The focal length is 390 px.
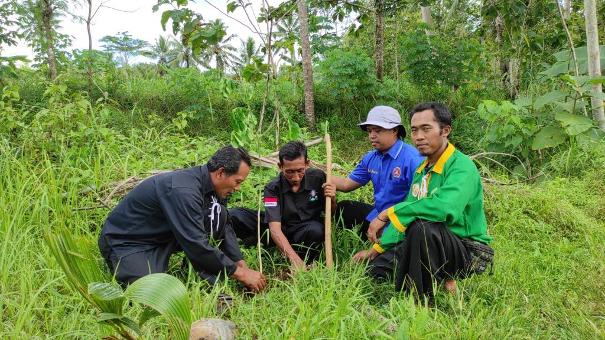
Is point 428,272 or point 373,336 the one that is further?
point 428,272

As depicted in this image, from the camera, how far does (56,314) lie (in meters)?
2.28

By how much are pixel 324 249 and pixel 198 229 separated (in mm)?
1267

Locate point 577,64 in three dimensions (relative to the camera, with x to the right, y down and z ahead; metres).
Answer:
(4.19, -1.61, 6.00)

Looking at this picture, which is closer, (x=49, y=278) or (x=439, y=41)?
(x=49, y=278)

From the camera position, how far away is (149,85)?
765 cm

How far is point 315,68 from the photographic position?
7.18m

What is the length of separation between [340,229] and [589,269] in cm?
194

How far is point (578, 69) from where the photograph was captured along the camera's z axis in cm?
589

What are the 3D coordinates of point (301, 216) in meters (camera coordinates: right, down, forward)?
(-0.01, 0.42, 3.53)

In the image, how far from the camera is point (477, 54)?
7.18 meters

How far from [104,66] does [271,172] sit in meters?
4.72

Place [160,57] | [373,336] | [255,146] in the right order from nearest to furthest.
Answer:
[373,336], [255,146], [160,57]

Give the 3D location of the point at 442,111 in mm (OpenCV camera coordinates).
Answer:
(934, -393, 2635)

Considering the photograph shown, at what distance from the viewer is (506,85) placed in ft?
27.7

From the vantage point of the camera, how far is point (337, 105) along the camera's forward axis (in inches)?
297

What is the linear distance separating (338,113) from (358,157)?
138 centimetres

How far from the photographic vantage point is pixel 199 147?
15.7ft

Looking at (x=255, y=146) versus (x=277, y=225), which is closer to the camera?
(x=277, y=225)

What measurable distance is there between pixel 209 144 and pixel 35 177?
2168 mm

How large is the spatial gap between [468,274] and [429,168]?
0.76 m

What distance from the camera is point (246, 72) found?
403 centimetres

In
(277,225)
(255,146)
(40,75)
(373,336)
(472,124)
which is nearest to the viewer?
(373,336)
